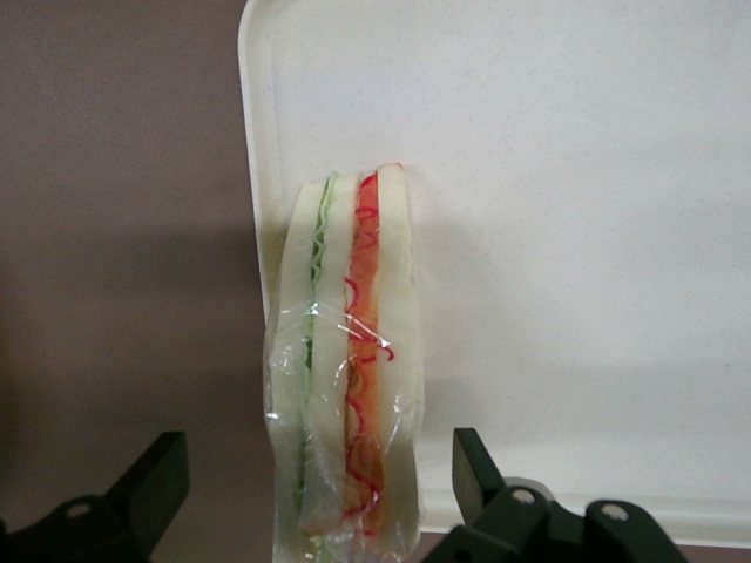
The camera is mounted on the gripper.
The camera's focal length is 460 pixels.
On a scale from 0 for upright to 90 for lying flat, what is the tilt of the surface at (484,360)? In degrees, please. 89
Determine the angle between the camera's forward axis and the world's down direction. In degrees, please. 16
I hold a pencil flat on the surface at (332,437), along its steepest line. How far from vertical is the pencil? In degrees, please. 57
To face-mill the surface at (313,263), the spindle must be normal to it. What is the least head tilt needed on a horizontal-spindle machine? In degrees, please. 39
